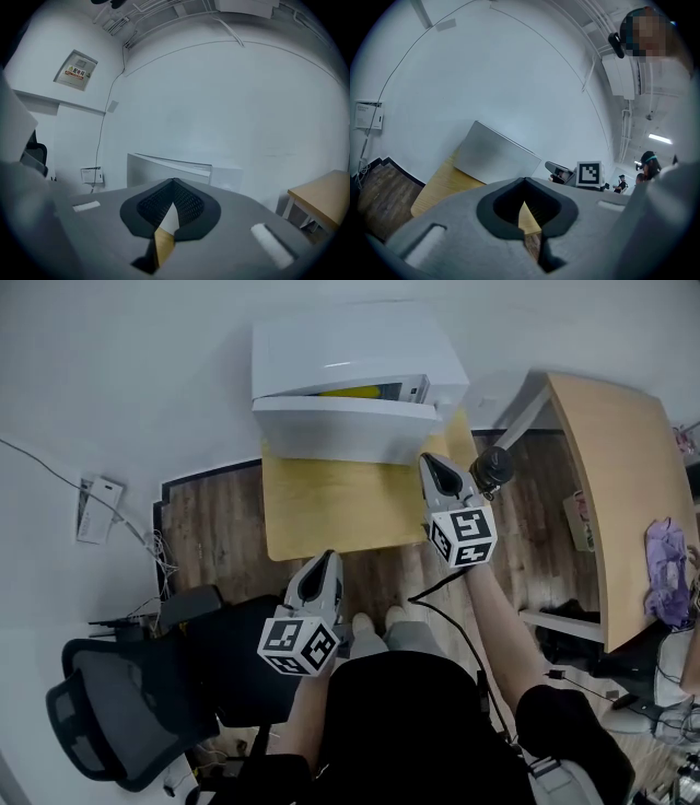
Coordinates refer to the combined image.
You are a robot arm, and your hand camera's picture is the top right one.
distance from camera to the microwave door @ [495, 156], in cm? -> 36.6
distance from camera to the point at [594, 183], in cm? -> 15.8
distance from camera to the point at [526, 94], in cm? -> 70.5
